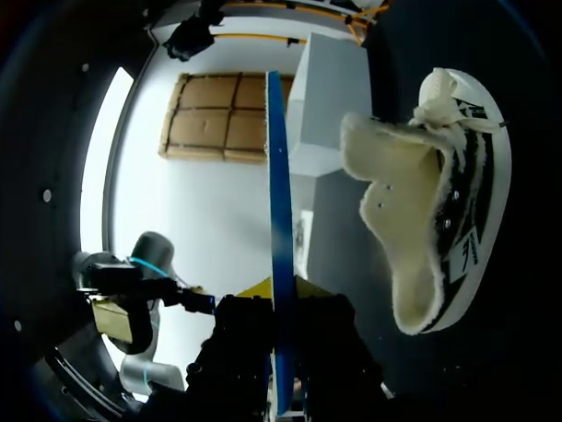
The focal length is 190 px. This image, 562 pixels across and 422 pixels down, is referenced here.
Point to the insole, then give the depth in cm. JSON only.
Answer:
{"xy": [277, 201], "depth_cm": 9.0}

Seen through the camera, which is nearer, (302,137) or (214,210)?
(302,137)

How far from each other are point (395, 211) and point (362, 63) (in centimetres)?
37.4

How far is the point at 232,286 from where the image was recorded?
1.546m

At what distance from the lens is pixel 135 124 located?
1.382 metres

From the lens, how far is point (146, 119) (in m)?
1.394

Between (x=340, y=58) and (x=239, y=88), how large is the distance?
4.412 feet

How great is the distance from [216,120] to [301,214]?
3.298 feet

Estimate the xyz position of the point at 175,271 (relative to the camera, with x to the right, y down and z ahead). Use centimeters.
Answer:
(-92.8, 53.1, 148.1)

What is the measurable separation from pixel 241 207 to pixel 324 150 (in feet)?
4.114

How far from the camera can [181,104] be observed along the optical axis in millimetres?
1336

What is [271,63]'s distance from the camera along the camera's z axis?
1.430m

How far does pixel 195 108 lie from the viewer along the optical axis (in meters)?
1.347

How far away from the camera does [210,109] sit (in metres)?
1.355

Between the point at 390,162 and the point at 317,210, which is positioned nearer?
the point at 390,162

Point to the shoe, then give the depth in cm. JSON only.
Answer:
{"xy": [441, 201], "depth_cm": 7.9}

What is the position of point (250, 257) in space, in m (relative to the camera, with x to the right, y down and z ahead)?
(-0.253, 0.380, 1.555)

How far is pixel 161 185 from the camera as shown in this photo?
1.452 m

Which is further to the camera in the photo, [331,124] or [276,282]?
[331,124]
